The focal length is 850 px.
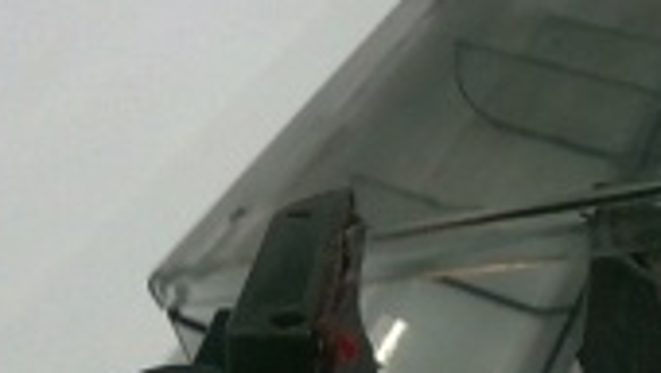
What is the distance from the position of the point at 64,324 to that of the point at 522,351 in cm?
11.2

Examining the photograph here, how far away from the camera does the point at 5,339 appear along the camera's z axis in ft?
0.690

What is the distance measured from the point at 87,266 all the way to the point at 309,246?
14.3 centimetres

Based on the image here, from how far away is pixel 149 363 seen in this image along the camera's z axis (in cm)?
19.9

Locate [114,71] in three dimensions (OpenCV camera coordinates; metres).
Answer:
(-0.071, -0.038, 0.289)

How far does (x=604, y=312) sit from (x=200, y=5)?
0.798 ft

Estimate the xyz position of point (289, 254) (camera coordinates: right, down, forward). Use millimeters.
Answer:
(-4, 8, 95)

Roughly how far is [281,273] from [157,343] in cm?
12.3

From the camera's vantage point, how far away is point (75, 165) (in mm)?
256

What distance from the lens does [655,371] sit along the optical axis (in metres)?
0.081

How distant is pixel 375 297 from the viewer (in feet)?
0.670

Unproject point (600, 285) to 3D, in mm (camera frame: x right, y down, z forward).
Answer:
(33, 12, 100)

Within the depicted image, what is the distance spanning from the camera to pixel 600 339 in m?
0.101

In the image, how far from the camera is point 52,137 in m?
0.266

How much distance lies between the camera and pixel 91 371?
20.0 centimetres

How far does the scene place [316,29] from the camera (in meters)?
0.294
